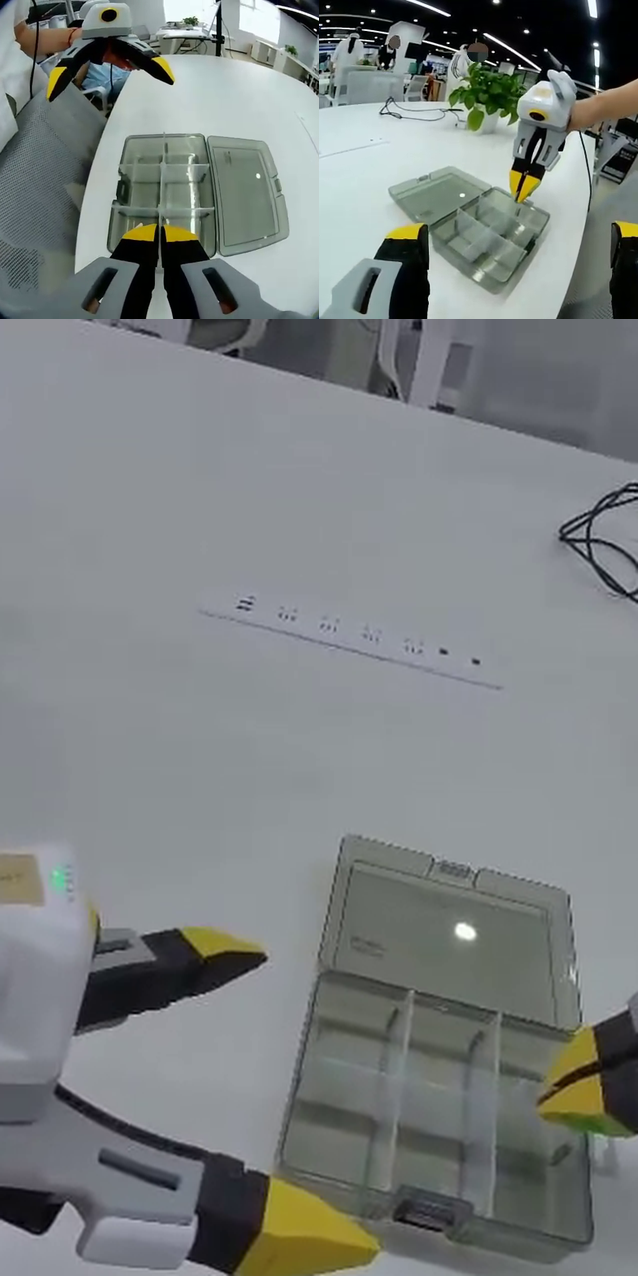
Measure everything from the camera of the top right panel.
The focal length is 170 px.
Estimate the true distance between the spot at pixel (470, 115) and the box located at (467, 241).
Approximately 0.540 m.
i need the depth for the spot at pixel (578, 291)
Its depth is about 0.166 m.
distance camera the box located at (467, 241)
About 0.246 m.
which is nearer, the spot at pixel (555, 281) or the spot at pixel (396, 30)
The spot at pixel (555, 281), I think.
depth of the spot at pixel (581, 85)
I'd estimate 4.309 m.
